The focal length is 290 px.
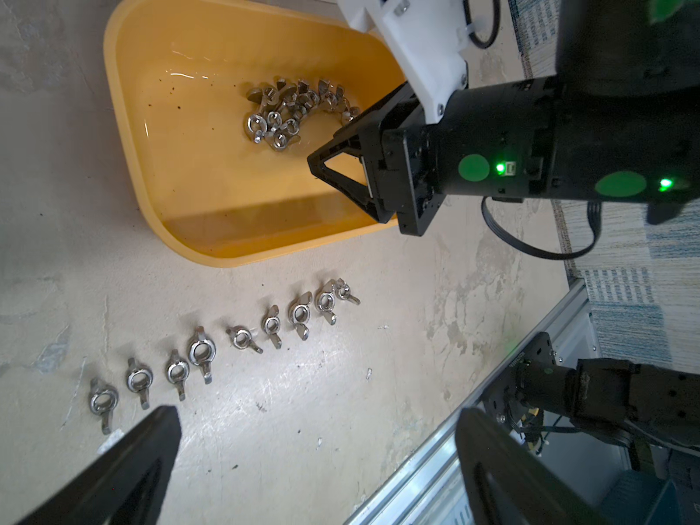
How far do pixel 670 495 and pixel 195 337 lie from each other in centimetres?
89.7

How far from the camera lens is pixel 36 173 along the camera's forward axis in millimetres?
169

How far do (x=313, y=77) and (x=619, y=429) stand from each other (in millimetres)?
517

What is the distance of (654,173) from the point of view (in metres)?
0.127

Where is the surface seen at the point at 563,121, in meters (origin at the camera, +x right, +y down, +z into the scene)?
(0.092, -0.058, 0.136)

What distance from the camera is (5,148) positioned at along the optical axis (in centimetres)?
16.1

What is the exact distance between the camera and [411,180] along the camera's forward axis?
6.63 inches

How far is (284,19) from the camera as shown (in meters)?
0.207

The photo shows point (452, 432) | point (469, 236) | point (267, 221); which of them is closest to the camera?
point (267, 221)

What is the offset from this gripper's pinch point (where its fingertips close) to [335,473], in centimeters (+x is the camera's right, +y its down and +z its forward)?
(-0.6, 14.3, 19.3)

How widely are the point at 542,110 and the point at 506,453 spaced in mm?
133

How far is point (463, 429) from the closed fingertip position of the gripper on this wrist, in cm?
4.6

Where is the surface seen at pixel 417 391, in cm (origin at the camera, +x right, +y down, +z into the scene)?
(7.8, 14.2, 36.2)

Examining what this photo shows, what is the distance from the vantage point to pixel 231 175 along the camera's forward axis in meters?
0.240

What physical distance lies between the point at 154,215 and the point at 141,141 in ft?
0.292

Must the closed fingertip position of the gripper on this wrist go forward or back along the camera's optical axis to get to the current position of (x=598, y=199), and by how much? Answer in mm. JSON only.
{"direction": "forward", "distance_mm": 49}

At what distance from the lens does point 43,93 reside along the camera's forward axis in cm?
17.2

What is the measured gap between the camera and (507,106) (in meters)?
0.150

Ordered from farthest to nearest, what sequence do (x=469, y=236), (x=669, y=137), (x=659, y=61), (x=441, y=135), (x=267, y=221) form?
(x=469, y=236) > (x=267, y=221) > (x=441, y=135) > (x=669, y=137) > (x=659, y=61)

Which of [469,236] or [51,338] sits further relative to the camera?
[469,236]

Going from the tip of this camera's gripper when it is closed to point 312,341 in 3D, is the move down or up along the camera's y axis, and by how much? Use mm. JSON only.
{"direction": "down", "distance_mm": 22}

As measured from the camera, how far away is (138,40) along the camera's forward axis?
0.565 feet

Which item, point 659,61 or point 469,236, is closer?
point 659,61

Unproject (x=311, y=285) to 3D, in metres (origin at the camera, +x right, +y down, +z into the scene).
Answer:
(-0.039, 0.021, 0.284)

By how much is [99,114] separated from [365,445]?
0.358m

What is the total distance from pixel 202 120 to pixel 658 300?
2.598 feet

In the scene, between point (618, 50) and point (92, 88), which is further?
point (92, 88)
